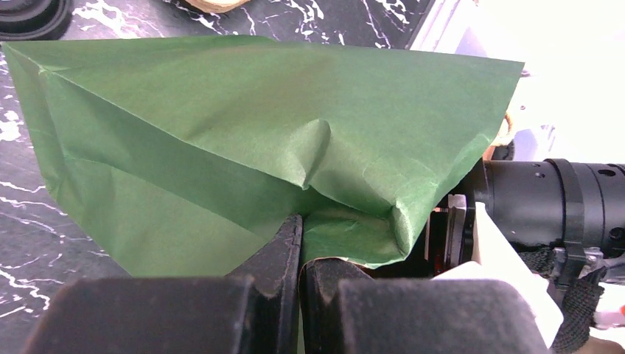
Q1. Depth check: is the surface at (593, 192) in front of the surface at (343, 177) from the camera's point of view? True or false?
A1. false

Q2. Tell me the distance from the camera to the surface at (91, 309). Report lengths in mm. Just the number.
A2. 31

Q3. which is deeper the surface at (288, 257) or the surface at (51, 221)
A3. surface at (51, 221)

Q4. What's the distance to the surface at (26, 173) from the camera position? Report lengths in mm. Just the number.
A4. 273

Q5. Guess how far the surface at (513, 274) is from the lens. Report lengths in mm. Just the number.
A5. 98

